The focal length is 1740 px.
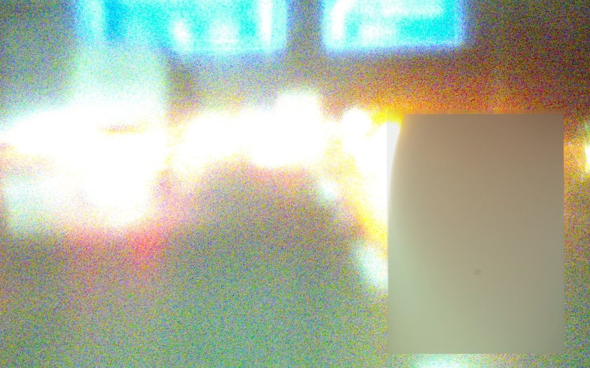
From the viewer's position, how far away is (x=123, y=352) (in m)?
11.8

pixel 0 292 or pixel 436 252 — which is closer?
pixel 0 292

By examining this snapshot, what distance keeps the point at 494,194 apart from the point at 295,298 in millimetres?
14938

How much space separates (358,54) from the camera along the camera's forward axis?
253ft

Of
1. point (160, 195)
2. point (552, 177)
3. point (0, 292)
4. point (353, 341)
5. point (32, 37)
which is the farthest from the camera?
point (32, 37)

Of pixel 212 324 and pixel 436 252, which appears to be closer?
pixel 212 324

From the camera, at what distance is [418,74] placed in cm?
7729

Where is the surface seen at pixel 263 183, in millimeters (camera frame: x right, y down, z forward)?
(-1417, -25, 77588)

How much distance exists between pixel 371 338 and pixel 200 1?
6516 cm

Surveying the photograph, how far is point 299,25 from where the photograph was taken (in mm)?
77180

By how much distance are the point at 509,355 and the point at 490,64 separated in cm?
6590

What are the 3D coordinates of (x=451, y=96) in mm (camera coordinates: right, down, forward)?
(6972, -3865, 77366)

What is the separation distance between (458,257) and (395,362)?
66.2 metres

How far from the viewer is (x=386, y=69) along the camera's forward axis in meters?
77.3

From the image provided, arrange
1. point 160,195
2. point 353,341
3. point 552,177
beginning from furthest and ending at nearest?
point 160,195
point 552,177
point 353,341

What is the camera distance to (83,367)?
36.8 ft

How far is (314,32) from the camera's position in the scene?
77.2 meters

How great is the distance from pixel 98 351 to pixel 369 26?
215 ft

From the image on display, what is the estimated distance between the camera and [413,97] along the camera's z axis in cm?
7749

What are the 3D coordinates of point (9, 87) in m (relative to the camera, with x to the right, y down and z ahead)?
(-12.61, -4.26, 77.15)

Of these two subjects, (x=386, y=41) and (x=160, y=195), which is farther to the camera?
(x=386, y=41)

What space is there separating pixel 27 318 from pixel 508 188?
57.2 feet

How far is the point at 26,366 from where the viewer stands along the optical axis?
37.1 feet
